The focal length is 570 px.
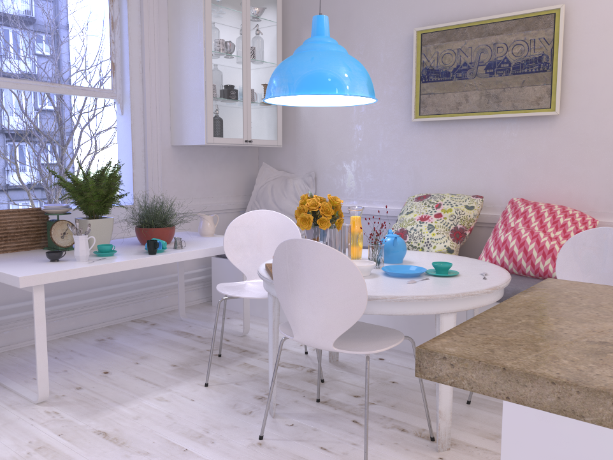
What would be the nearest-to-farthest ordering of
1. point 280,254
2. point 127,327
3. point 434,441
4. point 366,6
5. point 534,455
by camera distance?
1. point 534,455
2. point 280,254
3. point 434,441
4. point 127,327
5. point 366,6

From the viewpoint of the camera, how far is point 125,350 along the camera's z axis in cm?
336

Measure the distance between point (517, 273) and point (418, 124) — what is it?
1.34m

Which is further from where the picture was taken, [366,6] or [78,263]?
[366,6]

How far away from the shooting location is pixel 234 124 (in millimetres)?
4188

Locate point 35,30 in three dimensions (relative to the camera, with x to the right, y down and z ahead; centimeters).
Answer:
(-170, -125, 354)

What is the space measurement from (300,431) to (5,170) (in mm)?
5617

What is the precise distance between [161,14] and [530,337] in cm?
390

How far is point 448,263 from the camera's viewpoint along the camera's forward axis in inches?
97.8

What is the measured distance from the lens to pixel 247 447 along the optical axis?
2.23 m

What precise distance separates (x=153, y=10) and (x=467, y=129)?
2.35 m

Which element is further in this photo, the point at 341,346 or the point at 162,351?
the point at 162,351

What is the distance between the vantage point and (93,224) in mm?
3150

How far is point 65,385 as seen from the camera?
2.85 m

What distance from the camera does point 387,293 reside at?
6.88 ft

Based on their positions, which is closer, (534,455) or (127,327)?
(534,455)

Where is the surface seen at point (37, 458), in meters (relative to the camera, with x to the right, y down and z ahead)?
(-1.02, 0.86, 2.14)

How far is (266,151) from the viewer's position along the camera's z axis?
491 cm

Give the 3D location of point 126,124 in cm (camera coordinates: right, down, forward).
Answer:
(-129, -75, 403)

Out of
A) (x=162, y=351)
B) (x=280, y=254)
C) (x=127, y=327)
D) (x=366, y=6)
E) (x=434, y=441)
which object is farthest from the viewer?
(x=366, y=6)

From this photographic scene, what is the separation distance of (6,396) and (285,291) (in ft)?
5.15

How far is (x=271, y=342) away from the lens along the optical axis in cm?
246

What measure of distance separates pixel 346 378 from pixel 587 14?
247 cm
